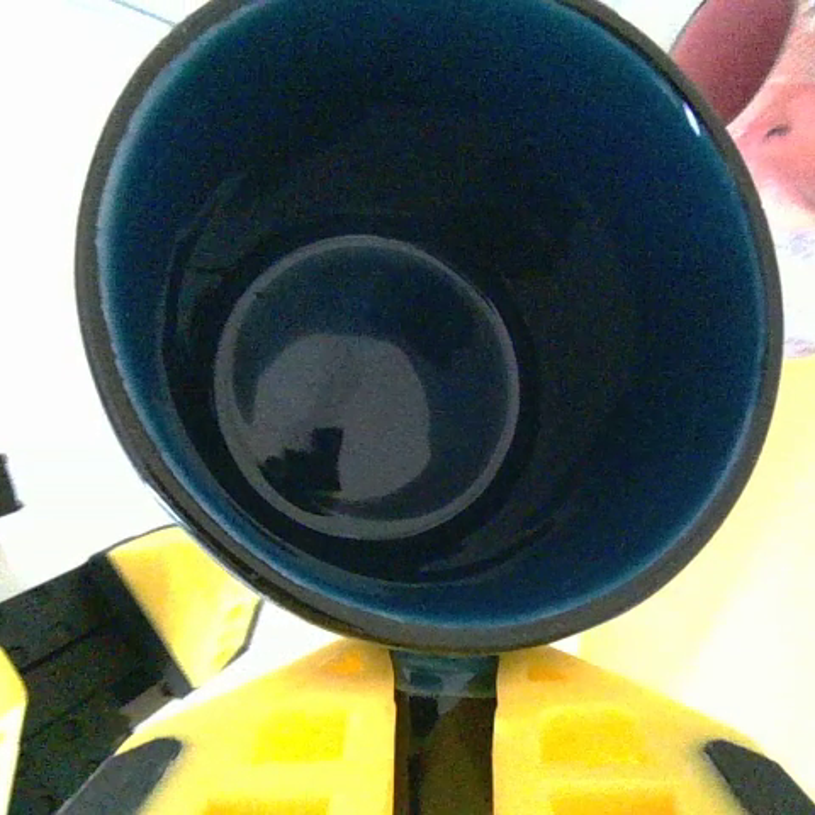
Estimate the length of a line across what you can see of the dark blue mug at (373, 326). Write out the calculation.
Physical size ≈ 8.5 cm
Opposite edges: (82, 326), (780, 326)
Size in the image = 780 − 82 = 698 px
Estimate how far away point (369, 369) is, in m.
0.140
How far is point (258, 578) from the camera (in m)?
0.068
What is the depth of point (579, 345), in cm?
12.8
